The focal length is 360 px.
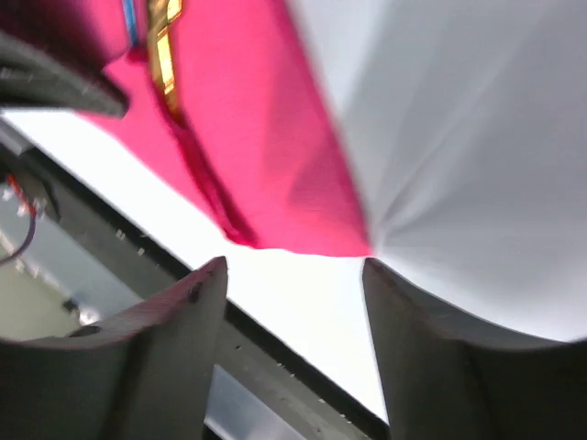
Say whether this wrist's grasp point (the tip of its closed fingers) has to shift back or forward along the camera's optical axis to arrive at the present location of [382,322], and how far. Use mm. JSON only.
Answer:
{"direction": "back", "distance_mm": 39}

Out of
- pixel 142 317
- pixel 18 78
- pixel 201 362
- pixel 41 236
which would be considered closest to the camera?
pixel 142 317

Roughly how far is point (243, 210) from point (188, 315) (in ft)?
0.366

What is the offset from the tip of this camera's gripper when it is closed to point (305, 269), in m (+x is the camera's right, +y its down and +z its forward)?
(0.006, 0.010, 0.054)

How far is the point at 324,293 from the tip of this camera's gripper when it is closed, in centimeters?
6.6

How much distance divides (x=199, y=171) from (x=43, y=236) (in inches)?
20.14

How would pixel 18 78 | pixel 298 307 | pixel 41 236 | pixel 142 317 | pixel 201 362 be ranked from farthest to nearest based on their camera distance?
1. pixel 41 236
2. pixel 298 307
3. pixel 18 78
4. pixel 201 362
5. pixel 142 317

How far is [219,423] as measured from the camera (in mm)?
648

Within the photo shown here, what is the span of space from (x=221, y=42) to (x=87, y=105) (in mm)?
101

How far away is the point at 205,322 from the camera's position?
0.358ft

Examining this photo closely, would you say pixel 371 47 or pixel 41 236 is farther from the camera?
pixel 41 236

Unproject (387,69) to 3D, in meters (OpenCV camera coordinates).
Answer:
(0.028, -0.048, 0.111)

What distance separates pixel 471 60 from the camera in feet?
0.319

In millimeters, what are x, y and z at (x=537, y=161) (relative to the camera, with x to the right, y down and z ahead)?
(69, -18, 103)

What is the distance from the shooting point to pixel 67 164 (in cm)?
31.9

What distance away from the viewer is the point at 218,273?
0.126 m

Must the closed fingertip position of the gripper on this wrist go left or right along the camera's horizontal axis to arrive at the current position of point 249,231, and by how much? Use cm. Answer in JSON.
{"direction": "left", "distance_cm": 2.6}

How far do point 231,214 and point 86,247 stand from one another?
31.7cm

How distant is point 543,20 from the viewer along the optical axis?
0.084m

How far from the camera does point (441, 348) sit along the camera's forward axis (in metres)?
0.065

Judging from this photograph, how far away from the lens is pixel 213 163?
189 millimetres

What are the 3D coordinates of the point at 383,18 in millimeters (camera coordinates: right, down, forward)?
(25, -59, 103)

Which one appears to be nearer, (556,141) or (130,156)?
(556,141)

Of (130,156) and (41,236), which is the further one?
(41,236)

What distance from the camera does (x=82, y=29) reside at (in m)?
0.185

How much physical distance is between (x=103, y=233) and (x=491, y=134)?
37.1 centimetres

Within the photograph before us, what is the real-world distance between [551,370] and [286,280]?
187 mm
